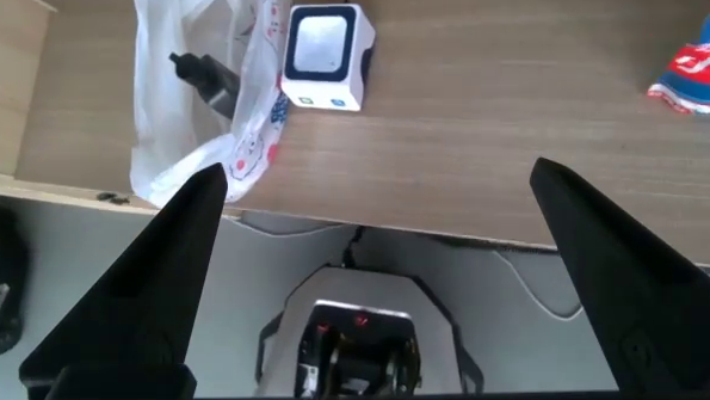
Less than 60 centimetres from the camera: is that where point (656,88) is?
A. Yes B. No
A
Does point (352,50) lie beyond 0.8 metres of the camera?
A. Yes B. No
B
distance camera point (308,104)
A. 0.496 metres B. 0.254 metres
A
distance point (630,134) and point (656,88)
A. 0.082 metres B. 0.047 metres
B
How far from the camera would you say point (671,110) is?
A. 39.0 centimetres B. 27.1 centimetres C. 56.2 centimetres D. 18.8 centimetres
A
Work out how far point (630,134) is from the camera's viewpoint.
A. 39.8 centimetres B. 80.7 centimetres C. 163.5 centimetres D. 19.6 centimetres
A
